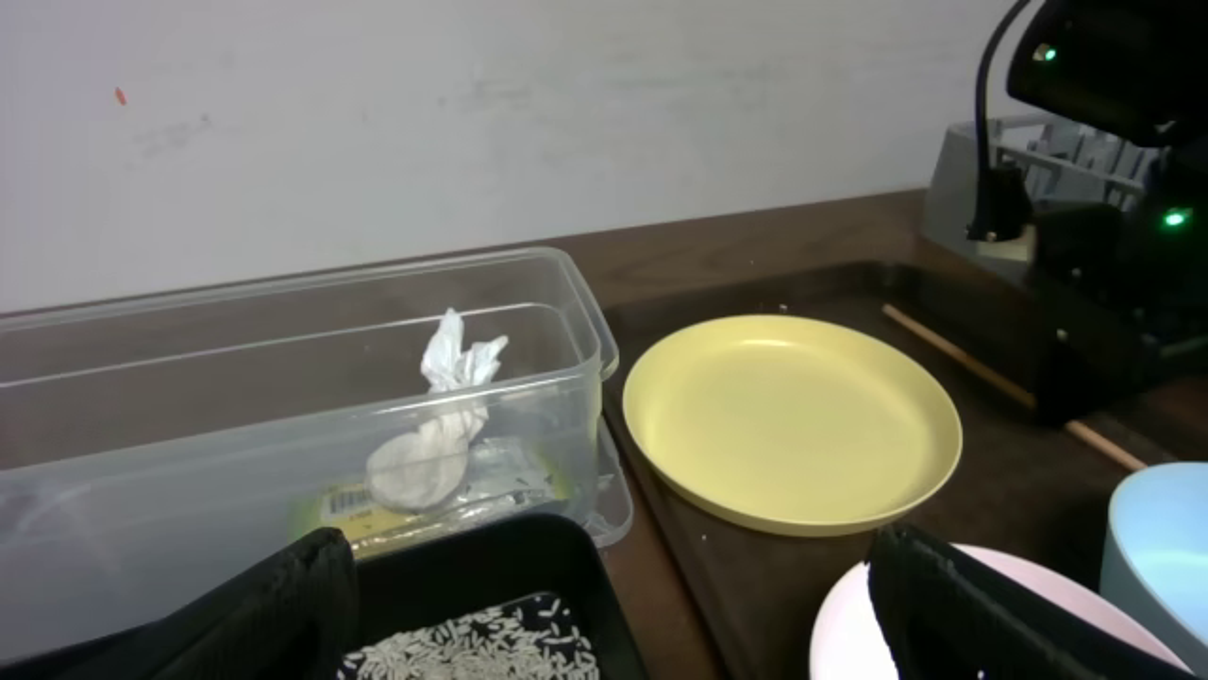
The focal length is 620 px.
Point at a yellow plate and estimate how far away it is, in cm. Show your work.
Position in the image: (795, 425)
Endpoints: (626, 393), (957, 459)
Apparent span = √((957 - 626)² + (459 - 393)²) = 338 px
Actual span ≈ 17.9 cm
Distance = focal length · actual span / apparent span = 620 · 17.9 / 338 = 32.8 cm
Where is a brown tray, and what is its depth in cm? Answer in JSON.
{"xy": [1022, 503], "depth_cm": 30.6}
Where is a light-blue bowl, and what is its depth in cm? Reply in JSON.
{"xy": [1156, 550], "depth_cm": 26.2}
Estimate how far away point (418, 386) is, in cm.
37.1
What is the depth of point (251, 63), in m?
0.478
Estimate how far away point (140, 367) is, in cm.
31.8
